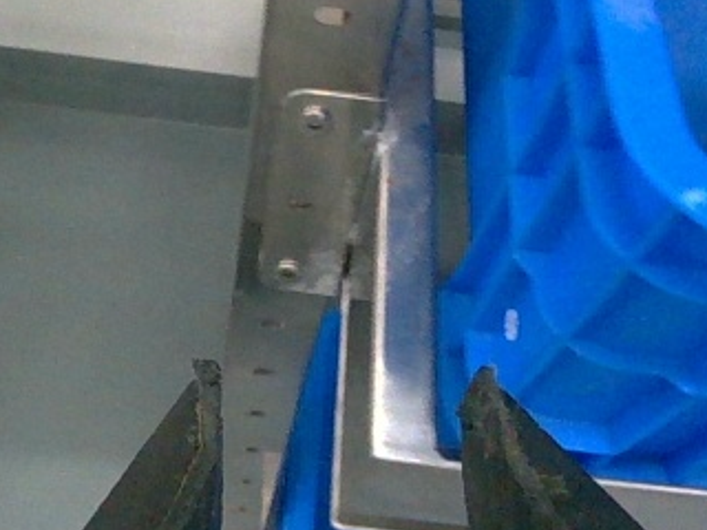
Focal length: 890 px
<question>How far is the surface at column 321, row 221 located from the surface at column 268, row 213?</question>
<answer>About 2.4 centimeters.</answer>
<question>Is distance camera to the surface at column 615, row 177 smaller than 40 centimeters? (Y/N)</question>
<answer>Y.</answer>
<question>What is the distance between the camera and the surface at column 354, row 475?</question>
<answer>The depth is 31.3 centimeters.</answer>
